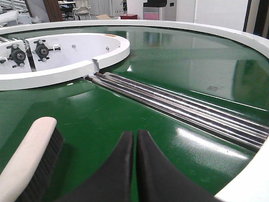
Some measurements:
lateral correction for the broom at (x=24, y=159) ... Left.
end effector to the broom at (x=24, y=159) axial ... 11 cm.
